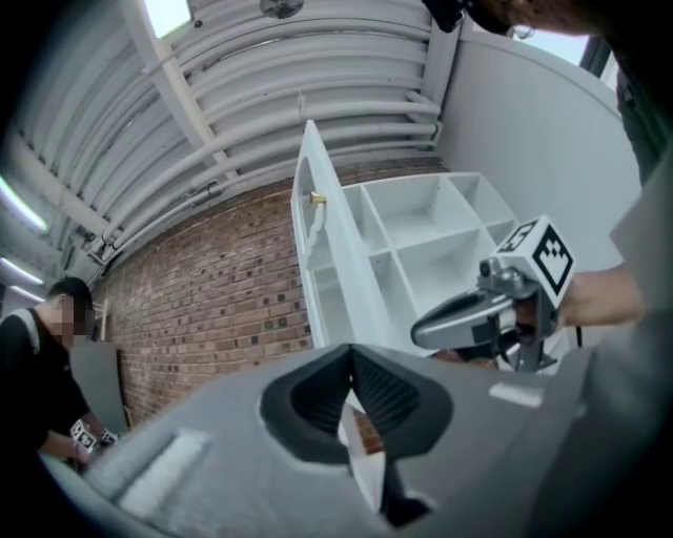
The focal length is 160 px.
Q: Need depth of the spot at column 474, row 187 from the camera. Measure in centimetres. Number only.
A: 68.3
Q: Does the camera see the spot at column 205, row 218 at a greater distance than the spot at column 450, row 242?
A: Yes
Q: Distance of the spot at column 470, row 207 from the lens? Measure in centimetres. Number only.
A: 54.0
Q: Please tell me the depth of the spot at column 402, row 178 as seen from the camera. Measure in centimetres. Number only.
A: 61.5
Q: The spot at column 471, row 211 is less than 80 cm from camera, true?
A: Yes
